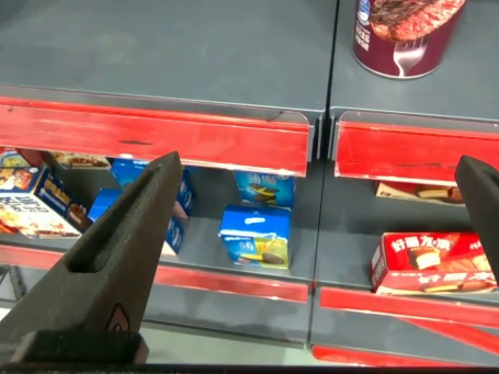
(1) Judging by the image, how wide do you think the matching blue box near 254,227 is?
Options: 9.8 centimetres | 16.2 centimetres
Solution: 9.8 centimetres
